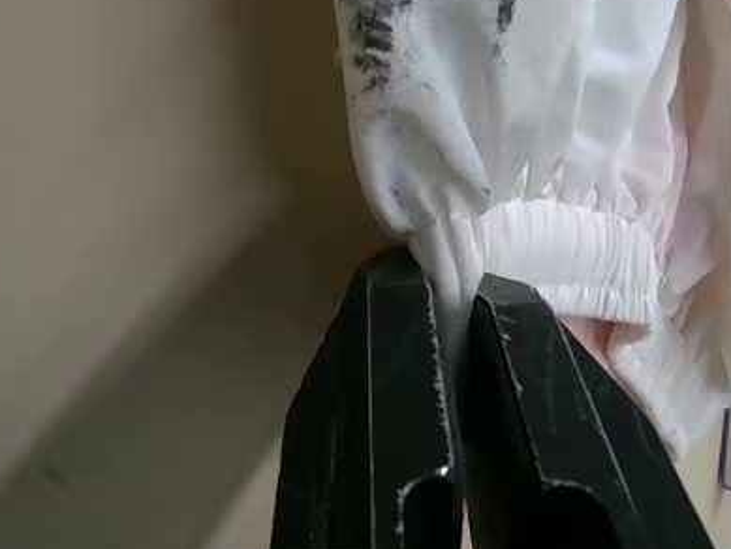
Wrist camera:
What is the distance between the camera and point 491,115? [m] 0.083
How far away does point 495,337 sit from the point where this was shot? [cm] 7.3
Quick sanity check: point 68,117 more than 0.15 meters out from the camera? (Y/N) N.
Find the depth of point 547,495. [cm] 6.1
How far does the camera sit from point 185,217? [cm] 8.4
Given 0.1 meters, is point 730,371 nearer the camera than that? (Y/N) N.
